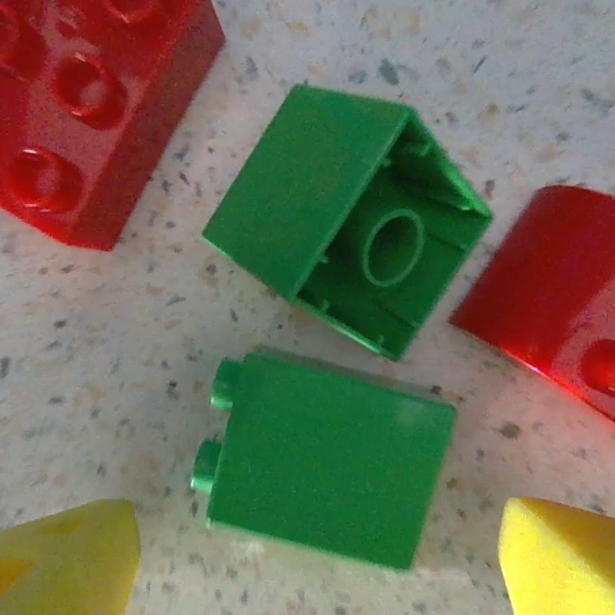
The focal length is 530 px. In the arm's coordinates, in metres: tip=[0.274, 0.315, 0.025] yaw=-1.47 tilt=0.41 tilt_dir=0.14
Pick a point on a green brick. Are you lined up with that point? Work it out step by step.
Green brick: pixel (329, 460)
Where the gripper would land: (318, 525)
Gap right in the image ≈ 0.002 m
Gap up in the image ≈ 0.012 m
Image right, in the arm's axes = (cos(yaw), sin(yaw)) = (cos(-1.47), sin(-1.47)) = (0.101, -0.995)
Image up, in the arm's axes = (-sin(yaw), cos(yaw)) = (0.995, 0.101)
Move = gap right × image right + gap up × image up = 0.002 × (0.101, -0.995) + 0.012 × (0.995, 0.101) = (0.012, -0.001) m
New position = tip + move = (0.274, 0.315) + (0.012, -0.001) = (0.286, 0.314) m
Distance to move = √(0.012² + (-0.001)²) = 0.012 m
Lined up (within 0.02 m)? 0.012 < 0.02, so yes
